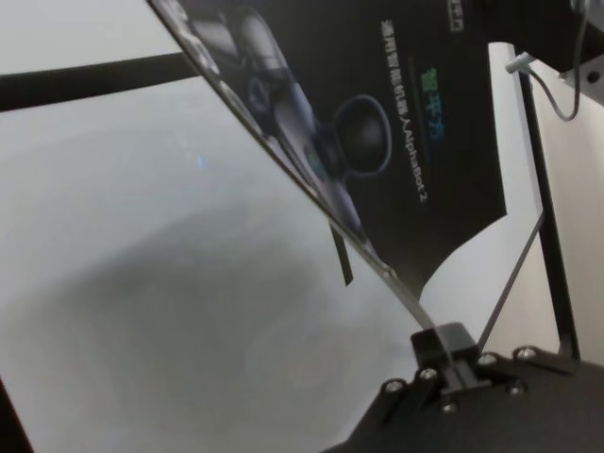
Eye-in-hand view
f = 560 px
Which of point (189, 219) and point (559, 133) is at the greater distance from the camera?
point (559, 133)
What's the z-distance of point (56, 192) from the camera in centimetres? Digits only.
31.0
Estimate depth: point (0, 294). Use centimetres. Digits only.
27.7
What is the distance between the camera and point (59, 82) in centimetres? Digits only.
31.8
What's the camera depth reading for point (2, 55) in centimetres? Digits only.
29.3
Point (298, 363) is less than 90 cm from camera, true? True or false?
true
